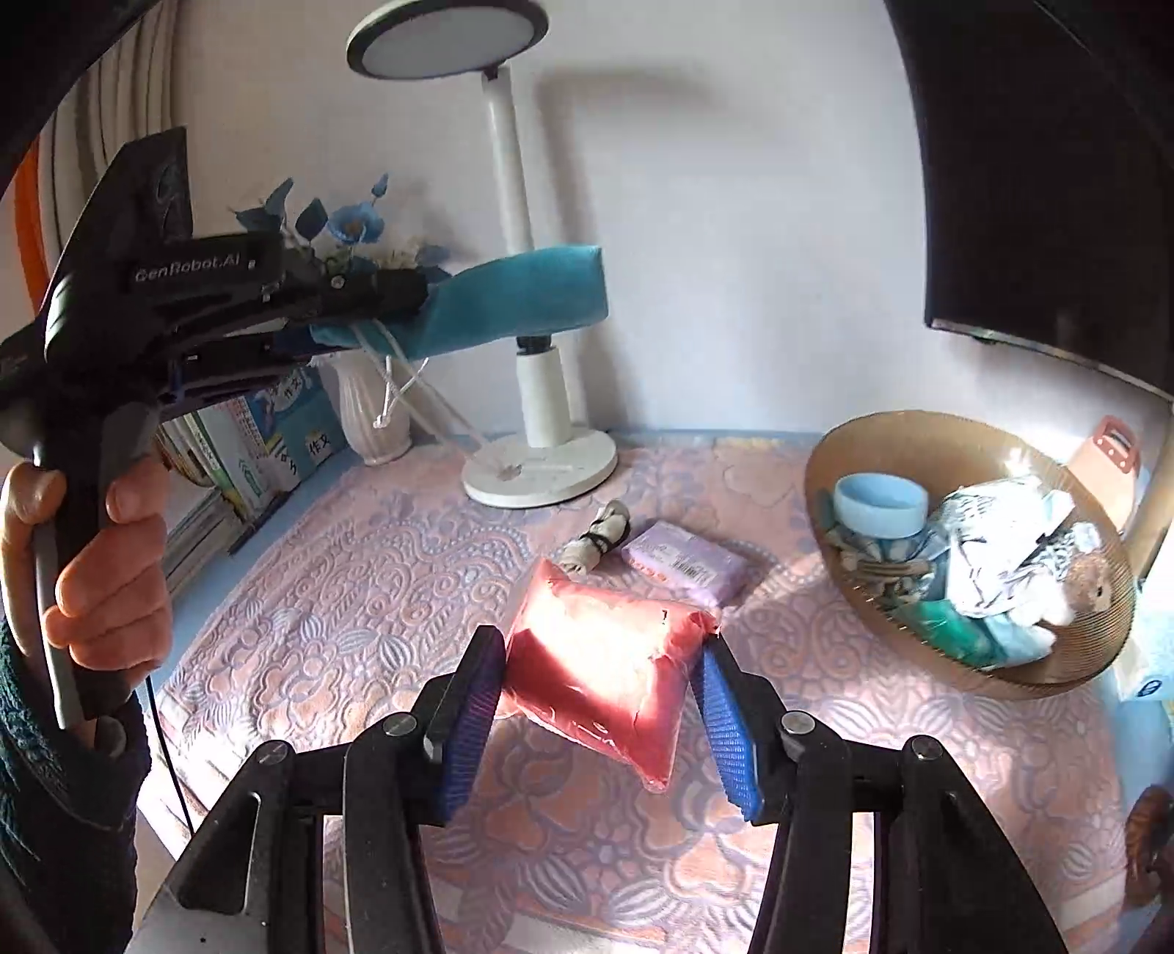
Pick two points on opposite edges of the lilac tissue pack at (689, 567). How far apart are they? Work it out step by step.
Actual size ≈ 8.6 cm
Edges: (629, 540), (740, 591)
Size in the image = √((740 - 629)² + (591 - 540)²) = 122 px
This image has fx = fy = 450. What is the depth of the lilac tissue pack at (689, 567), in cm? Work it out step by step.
Distance = focal length × actual size / size in the image = 450 × 8.6 / 122 = 31.7 cm
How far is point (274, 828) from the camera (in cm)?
4.5
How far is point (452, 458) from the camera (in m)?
0.518
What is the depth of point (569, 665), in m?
0.113
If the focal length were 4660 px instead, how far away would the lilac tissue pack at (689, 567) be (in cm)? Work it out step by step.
Distance = focal length × actual size / size in the image = 4660 × 8.6 / 122 = 328.5 cm
